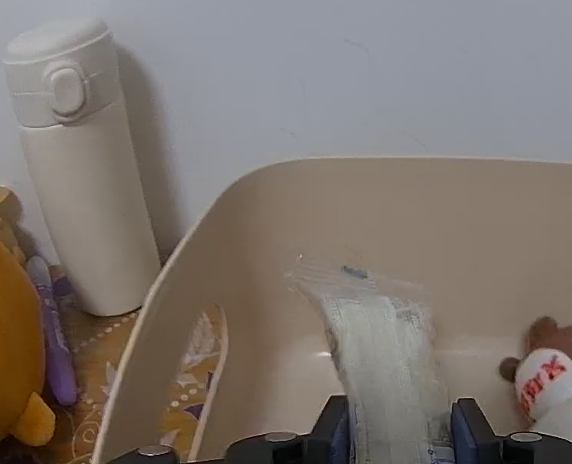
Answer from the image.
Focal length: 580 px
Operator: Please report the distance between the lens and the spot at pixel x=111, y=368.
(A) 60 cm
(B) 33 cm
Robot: (B) 33 cm
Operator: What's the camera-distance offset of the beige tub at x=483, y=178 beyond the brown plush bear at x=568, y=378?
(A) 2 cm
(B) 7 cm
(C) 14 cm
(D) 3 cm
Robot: (D) 3 cm
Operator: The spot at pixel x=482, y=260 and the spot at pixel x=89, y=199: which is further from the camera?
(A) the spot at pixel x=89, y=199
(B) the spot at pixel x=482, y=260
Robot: (A) the spot at pixel x=89, y=199
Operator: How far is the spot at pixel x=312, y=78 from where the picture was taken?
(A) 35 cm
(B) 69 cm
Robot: (A) 35 cm
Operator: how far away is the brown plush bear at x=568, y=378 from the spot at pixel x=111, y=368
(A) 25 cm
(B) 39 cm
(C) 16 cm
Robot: (A) 25 cm
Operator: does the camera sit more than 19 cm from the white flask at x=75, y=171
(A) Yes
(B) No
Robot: (A) Yes
